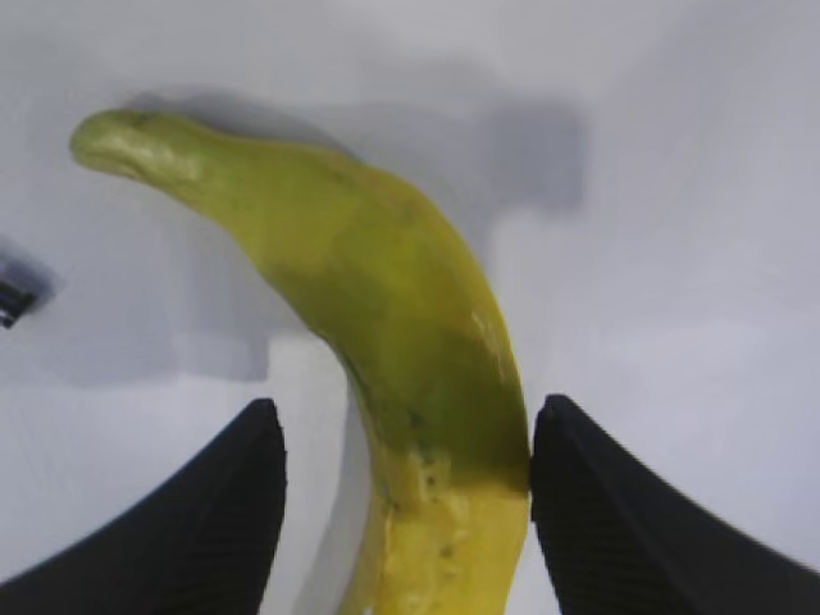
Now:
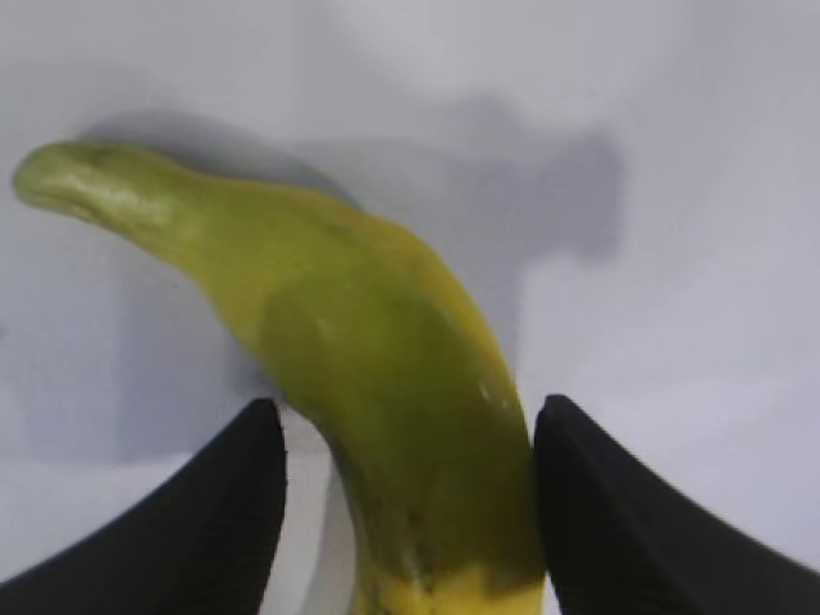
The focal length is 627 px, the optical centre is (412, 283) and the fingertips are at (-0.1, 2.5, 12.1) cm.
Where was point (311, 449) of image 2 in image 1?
[330, 365]
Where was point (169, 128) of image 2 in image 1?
[198, 100]
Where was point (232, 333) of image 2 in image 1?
[259, 272]
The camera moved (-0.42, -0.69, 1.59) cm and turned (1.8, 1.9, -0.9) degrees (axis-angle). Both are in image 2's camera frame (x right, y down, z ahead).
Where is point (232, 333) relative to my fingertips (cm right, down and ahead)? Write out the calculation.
Match in image 1: (259, 272)
Lens distortion: small
Without the rotation = (259, 272) rotated by (-1.8, -1.9, 0.9) degrees = (237, 289)
Parallax in y = 289 − 333 = -44 px
Pixels from centre = 289 − 283 = 6 px
Depth = (focal length × move down − pixels from centre × move ahead) / parallax = (627 × (-0.69) − 6 × 1.59) / (-44) = (-432.63 − 9.54) / (-44) = -442.17 / (-44) = 10.0 cm
Right of the camera = (x − centre x) × depth / focal length = (232 − 412) × 10.0 / 627 = -2.9 cm
Down from the camera = (y − centre y) × depth / focal length = (333 − 283) × 10.0 / 627 = 0.8 cm
Offset = (right, down, depth) − fingertips = (-2.9, 0.8, 10.0) − (-0.1, 2.5, 12.1) = (-2.8, -1.7, -2.1) cm
Would the fingertips close on that exact spot? no
